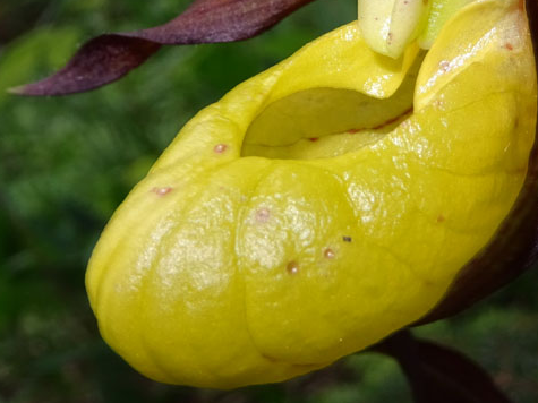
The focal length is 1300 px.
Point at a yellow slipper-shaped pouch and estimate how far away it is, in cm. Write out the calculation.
Location: (321, 204)
Edges: (113, 346), (531, 58)
Size in the image = √((531 − 113)² + (346 − 58)²) = 508 px
Real size ≈ 3.1 cm
Depth = focal length × real size / size in the image = 1300 × 3.1 / 508 = 7.9 cm
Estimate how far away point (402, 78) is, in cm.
8.8
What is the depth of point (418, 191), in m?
0.080
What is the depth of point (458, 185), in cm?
8.1
